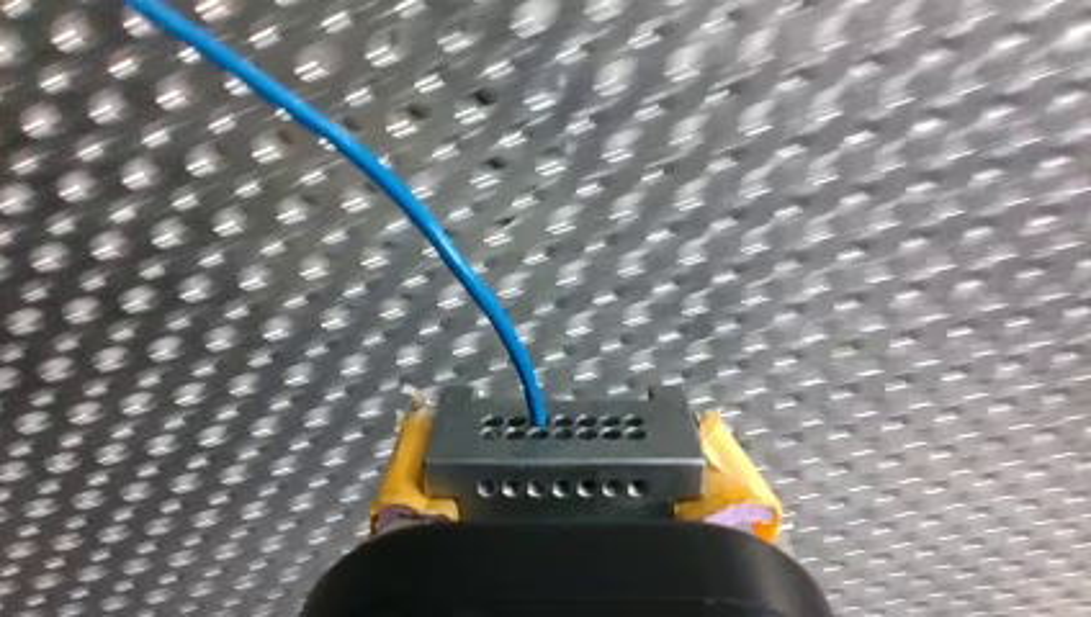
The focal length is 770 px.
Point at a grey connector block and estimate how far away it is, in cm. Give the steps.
Location: (611, 464)
Opposite edges: (428, 453), (701, 456)
Size in pixels = sqrt((701 - 428)^2 + (456 - 453)^2) = 273 px
Actual size ≈ 4.0 cm
Depth = focal length * actual size / size in pixels = 770 * 4.0 / 273 = 11.3 cm
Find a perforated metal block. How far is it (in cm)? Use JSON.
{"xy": [755, 188], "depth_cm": 24.1}
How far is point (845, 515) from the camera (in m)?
0.325
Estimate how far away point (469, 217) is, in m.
0.241
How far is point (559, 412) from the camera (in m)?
0.122
